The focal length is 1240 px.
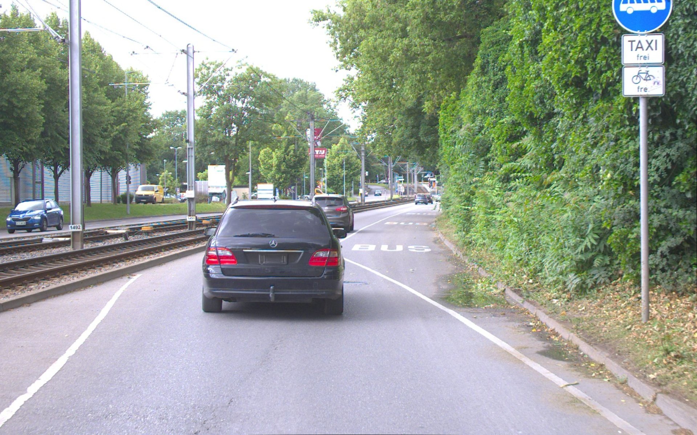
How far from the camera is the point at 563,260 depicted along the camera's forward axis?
16.6m

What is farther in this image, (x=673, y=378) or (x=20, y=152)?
(x=20, y=152)

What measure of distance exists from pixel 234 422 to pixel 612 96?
785 cm

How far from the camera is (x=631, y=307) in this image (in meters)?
14.2

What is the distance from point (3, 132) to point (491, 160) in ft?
152

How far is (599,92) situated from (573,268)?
7.73 feet

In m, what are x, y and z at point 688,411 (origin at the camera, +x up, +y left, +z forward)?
(-1.34, -2.33, 8.44)

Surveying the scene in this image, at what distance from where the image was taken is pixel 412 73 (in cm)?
3365

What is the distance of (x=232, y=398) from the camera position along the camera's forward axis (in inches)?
371

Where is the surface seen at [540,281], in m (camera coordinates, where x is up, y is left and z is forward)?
(-1.01, -2.88, 18.41)

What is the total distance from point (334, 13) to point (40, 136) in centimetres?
3956

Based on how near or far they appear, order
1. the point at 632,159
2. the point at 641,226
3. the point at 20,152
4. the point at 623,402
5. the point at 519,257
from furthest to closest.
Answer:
the point at 20,152 → the point at 519,257 → the point at 641,226 → the point at 632,159 → the point at 623,402

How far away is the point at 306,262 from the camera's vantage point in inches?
556

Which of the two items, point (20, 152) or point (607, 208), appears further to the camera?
point (20, 152)

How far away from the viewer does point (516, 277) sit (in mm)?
19819

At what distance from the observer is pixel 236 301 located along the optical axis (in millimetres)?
14553

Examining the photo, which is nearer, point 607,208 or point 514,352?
point 514,352

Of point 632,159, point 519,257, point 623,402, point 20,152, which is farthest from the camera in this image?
point 20,152

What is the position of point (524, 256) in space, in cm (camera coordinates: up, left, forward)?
(-71, -290, 2025)

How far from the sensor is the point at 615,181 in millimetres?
13848

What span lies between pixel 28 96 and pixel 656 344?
198ft

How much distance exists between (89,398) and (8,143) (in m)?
61.2

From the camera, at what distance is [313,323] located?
586 inches
